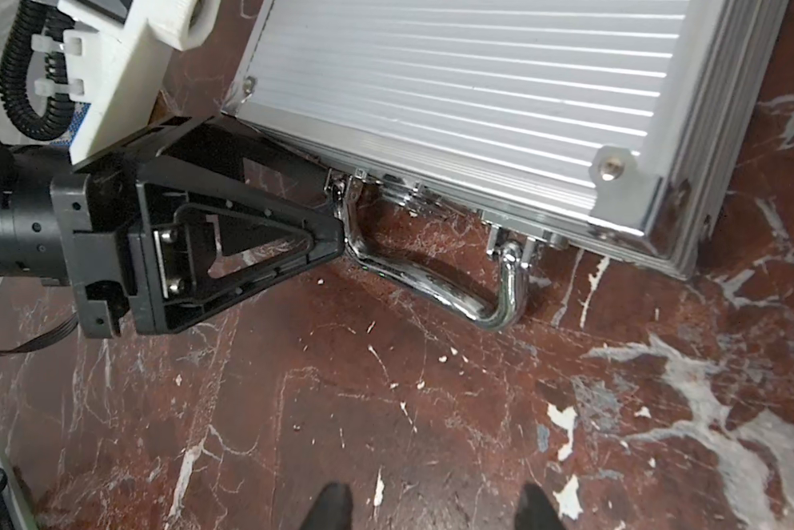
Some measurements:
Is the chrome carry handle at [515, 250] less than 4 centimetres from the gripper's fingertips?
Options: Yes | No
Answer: No
